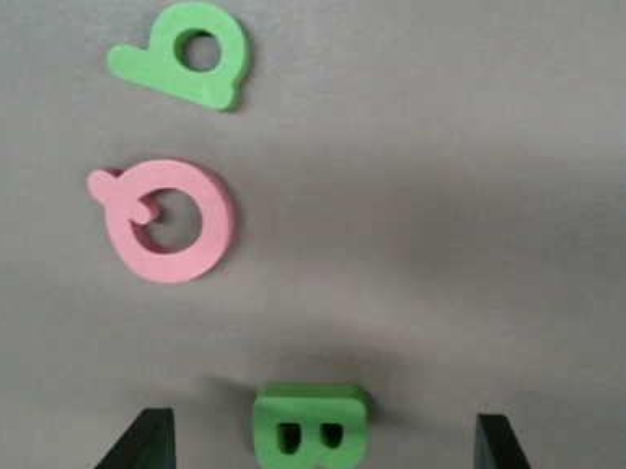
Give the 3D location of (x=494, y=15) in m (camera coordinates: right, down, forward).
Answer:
(0.046, -0.055, 0.154)

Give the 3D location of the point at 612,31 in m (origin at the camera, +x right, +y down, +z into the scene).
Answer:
(0.075, -0.051, 0.151)

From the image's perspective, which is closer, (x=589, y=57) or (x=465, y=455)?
(x=589, y=57)

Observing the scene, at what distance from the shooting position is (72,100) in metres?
0.169

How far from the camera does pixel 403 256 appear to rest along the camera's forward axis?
0.169m

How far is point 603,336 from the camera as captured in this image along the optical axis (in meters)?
0.168

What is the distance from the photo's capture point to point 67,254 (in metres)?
0.178

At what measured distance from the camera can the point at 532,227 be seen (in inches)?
6.44

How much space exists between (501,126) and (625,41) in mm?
37

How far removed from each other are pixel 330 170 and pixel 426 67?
1.42 inches

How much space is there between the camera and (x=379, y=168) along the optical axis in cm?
16.5

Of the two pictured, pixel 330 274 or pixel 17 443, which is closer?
pixel 330 274

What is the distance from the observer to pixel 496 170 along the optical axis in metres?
0.162

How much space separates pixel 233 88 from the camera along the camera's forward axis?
0.519 feet

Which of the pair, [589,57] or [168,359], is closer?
[589,57]

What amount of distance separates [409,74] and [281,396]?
0.093 meters

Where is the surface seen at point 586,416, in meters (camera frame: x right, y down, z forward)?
(0.077, 0.051, 0.173)

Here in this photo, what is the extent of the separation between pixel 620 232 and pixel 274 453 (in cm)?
11.1

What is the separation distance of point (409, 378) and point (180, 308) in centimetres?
6.7

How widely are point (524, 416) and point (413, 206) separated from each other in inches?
2.68

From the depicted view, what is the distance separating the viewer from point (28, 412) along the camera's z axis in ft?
0.623
